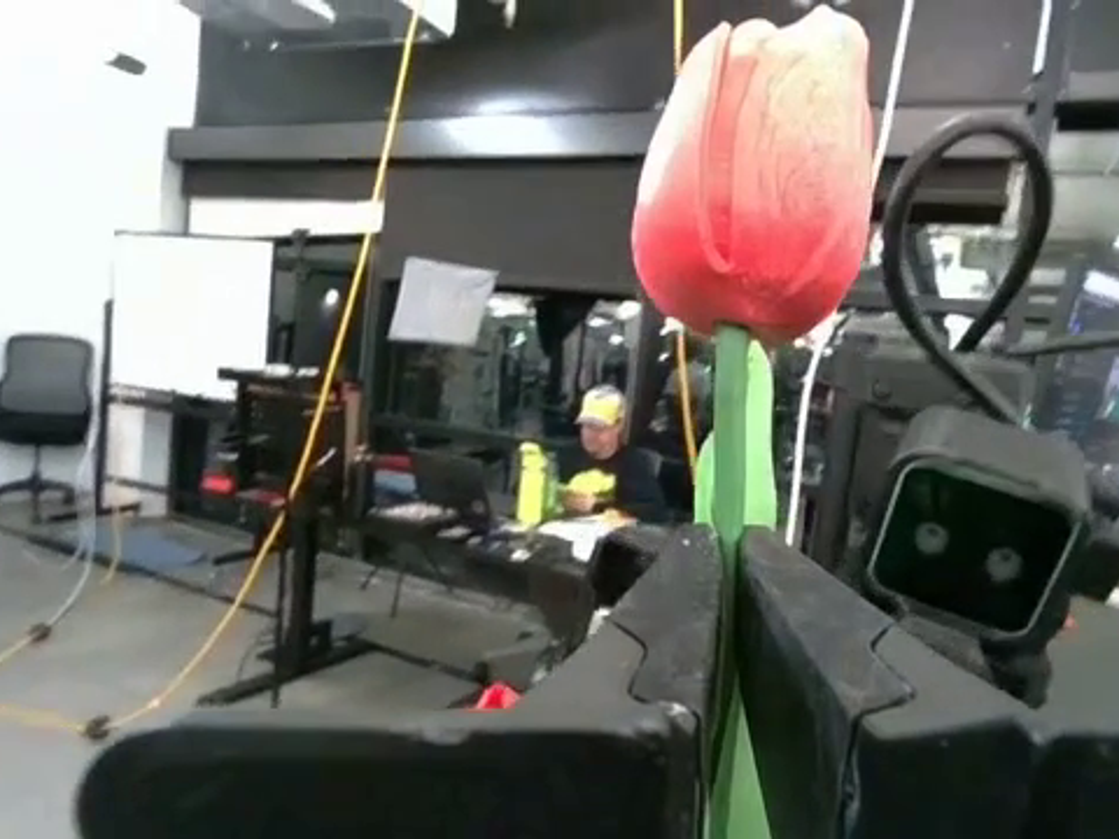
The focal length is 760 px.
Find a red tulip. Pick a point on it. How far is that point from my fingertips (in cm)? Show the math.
Where the fingertips would meet: at (732, 559), depth: about 11.0 cm
Red tulip: at (756, 178), depth: about 9.5 cm
Forward = object depth - fingertip depth = 9.5 - 11.0 = -1.5 cm
Right of the fingertips: about 0.2 cm
Down from the fingertips: about -5.0 cm
Total distance = sqrt(forward^2 + right^2 + down^2) = sqrt((-1.5)^2 + 0.2^2 + (-5.0)^2) = 5.2 cm
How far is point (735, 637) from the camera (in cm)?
9.4
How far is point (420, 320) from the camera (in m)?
3.297
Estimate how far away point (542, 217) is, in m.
3.482
